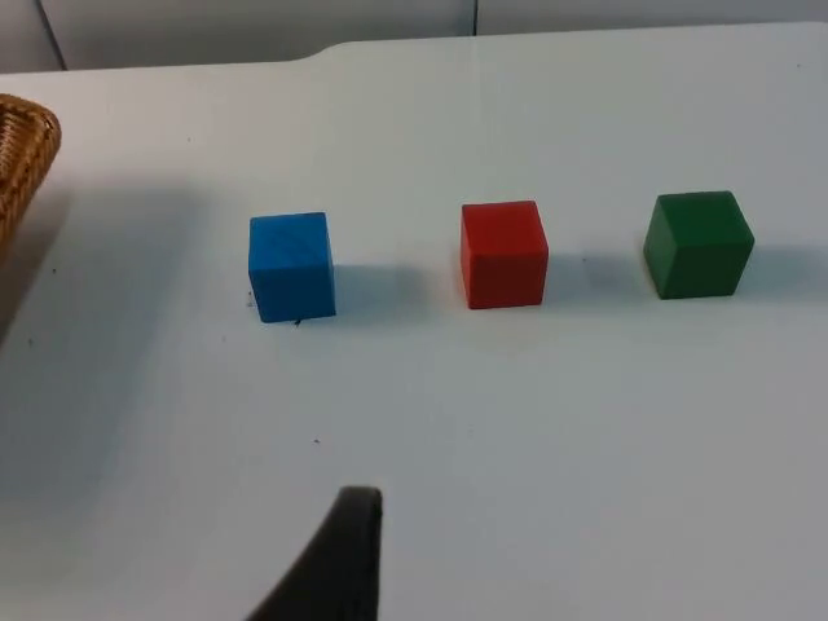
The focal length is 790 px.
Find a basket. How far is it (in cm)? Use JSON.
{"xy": [26, 157], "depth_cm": 50.6}
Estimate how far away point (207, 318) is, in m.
0.511
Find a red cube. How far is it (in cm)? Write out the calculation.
Position in the image: (502, 254)
Edges: (501, 202), (507, 306)
Apparent size = √((507 - 501)² + (306 - 202)²) = 104 px
True size ≈ 6.7 cm
Depth = focal length · true size / apparent size = 790 · 6.7 / 104 = 50.9 cm
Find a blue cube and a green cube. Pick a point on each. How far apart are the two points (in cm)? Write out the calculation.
Blue cube: at (291, 264), depth ≈ 47.4 cm
Green cube: at (699, 242), depth ≈ 47.3 cm
Difference in the image plane ≈ 24.4 cm
Depth difference = 47.4 - 47.3 = 0.1 cm
Straight-line distance = √(difference in the image plane² + depth difference²) = √(24.4² + 0.1²) = 24.4 cm
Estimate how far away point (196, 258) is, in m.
0.550
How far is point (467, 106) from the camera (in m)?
0.663
